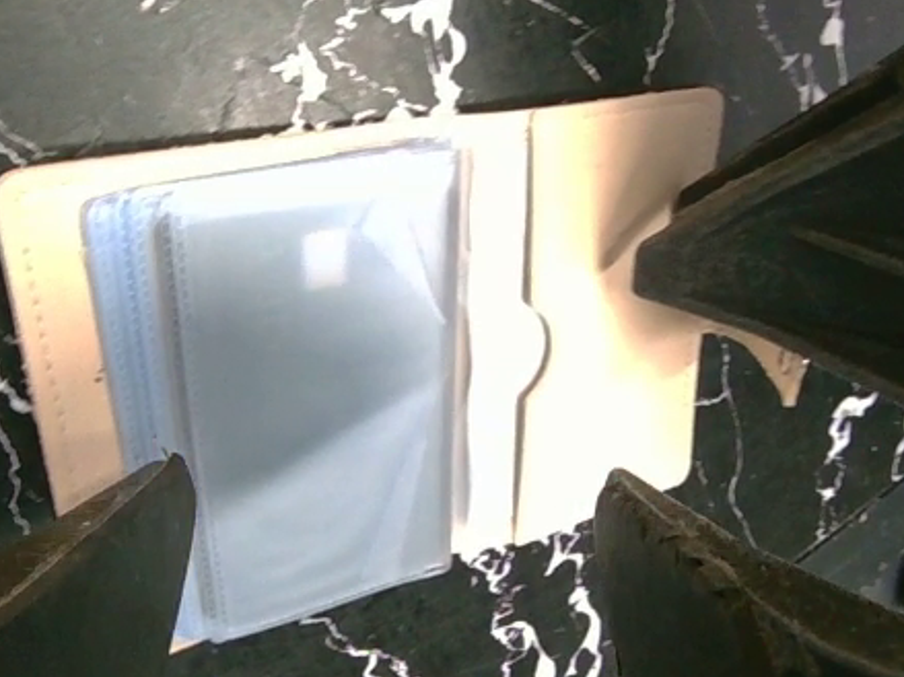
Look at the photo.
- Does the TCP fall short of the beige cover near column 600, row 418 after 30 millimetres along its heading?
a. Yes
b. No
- a. Yes
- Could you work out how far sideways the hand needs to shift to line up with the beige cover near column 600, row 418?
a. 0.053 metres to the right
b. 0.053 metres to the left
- a. 0.053 metres to the right
